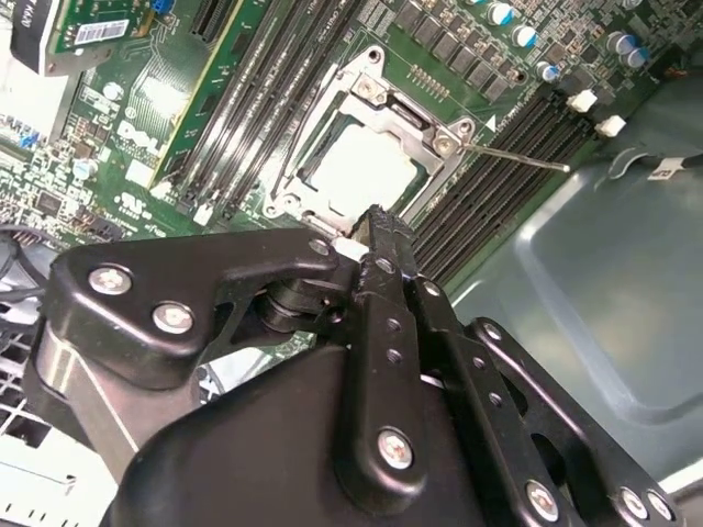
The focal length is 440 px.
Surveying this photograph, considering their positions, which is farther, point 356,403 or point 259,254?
point 259,254

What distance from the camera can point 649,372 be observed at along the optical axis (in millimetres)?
148

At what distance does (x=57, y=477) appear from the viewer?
0.236 m

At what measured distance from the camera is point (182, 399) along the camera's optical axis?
0.069 m

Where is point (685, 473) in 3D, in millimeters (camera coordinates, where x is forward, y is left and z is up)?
(117, -91, -58)

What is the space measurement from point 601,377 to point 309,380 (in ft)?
0.441

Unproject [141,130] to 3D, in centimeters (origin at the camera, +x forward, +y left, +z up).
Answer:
(21.5, 10.3, 6.5)

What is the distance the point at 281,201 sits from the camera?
22.8cm

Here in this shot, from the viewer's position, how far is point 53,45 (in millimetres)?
132

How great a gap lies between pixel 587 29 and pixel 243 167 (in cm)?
17.2

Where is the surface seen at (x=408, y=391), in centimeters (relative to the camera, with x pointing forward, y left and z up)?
(7.6, -1.0, -2.3)

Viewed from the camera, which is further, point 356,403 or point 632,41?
point 632,41

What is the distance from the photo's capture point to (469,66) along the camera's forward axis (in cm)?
19.7

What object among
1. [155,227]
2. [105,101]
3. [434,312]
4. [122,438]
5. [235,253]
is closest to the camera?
[122,438]

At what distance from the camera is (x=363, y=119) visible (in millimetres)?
204

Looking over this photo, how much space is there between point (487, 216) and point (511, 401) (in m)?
0.164

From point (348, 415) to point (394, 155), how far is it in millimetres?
167

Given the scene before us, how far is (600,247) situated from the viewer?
19.5 centimetres

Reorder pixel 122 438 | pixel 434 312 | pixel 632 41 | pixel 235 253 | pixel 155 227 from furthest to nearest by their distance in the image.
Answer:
pixel 155 227 > pixel 632 41 > pixel 434 312 > pixel 235 253 > pixel 122 438

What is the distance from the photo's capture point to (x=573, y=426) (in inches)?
3.74

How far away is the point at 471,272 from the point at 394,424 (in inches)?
8.01

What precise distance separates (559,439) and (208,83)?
0.175m

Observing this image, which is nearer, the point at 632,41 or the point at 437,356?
the point at 437,356
